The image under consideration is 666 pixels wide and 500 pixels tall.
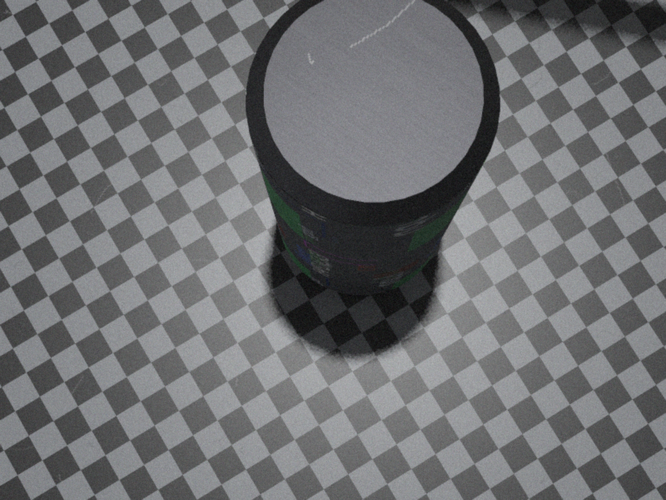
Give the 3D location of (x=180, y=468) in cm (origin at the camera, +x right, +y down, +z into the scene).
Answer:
(-4.8, 6.8, 34.7)

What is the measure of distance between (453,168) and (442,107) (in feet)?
0.04

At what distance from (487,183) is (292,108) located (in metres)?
0.15

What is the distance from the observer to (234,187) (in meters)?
0.36

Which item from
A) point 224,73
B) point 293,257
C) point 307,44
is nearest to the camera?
point 307,44

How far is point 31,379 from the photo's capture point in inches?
13.82

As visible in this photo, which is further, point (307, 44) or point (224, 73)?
point (224, 73)

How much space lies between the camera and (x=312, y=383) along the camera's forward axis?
0.35 m

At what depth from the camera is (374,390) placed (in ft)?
1.15

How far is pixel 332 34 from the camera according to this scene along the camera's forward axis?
228 millimetres

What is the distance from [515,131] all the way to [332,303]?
82 mm

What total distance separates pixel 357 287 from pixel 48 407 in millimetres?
106

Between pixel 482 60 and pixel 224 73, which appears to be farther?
pixel 224 73

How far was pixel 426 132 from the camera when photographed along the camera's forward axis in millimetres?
225

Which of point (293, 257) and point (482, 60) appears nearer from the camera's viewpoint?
point (482, 60)

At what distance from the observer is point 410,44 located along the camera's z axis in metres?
0.23

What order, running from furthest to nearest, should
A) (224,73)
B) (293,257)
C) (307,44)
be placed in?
(224,73) > (293,257) > (307,44)

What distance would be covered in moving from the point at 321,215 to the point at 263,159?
0.054 ft

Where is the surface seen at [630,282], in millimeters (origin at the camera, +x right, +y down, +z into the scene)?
(95, 10, 355)

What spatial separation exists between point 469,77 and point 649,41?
0.537ft

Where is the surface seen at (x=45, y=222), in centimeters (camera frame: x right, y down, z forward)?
(-9.3, -0.9, 35.9)

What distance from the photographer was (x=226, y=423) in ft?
1.14

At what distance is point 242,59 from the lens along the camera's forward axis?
0.37m
